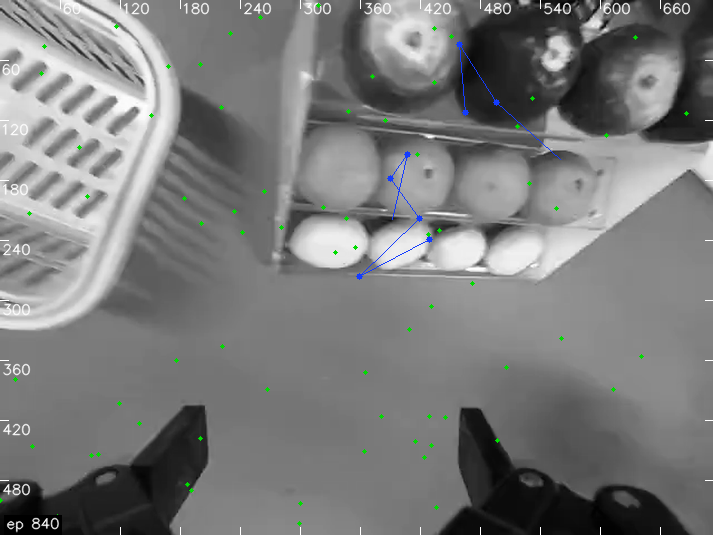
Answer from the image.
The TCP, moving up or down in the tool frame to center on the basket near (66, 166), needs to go 12.4 cm up.
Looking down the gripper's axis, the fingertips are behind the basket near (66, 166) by 29.6 cm.
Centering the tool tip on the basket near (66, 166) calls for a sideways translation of 29.7 cm to the left.
